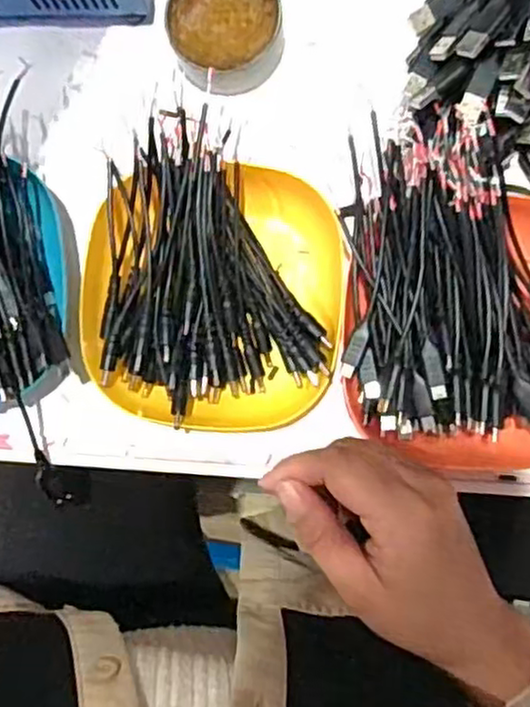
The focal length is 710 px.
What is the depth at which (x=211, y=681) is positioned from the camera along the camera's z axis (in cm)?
29.9

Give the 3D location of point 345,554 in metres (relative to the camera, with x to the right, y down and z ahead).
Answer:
(0.037, 0.092, 0.321)

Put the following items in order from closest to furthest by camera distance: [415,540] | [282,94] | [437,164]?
[415,540] → [437,164] → [282,94]

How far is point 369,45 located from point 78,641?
34.7 cm

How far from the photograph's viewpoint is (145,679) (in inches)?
11.41

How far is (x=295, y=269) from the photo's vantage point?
397mm

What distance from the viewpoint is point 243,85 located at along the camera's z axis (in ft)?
1.358

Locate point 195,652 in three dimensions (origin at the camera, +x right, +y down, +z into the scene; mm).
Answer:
(-32, 138, 322)

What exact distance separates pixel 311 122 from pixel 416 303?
12.9 cm

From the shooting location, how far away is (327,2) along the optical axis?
0.412 metres

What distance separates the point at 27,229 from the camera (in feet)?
1.293

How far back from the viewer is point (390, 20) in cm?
40.5

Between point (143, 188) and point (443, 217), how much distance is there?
15.9 cm

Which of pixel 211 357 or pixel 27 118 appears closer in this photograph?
pixel 211 357

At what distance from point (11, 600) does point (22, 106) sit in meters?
0.281

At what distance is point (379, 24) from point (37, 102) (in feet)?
0.670

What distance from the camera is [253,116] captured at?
1.359ft

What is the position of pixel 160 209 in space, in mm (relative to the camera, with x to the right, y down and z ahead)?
(-56, -76, 379)

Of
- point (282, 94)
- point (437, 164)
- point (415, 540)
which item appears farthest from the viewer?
point (282, 94)

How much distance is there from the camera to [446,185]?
0.351 meters

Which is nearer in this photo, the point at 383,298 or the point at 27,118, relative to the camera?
the point at 383,298

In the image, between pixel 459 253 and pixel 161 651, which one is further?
pixel 459 253

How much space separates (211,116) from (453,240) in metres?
0.160
